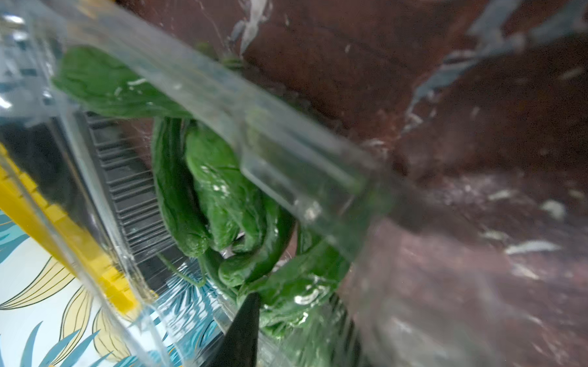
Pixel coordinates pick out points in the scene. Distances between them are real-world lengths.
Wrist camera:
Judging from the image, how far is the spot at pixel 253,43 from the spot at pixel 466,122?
76 millimetres
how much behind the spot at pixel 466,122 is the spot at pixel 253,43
29 millimetres
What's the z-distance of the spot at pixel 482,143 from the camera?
56 millimetres
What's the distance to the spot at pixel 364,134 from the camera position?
77 millimetres
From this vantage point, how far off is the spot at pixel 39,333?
471 millimetres
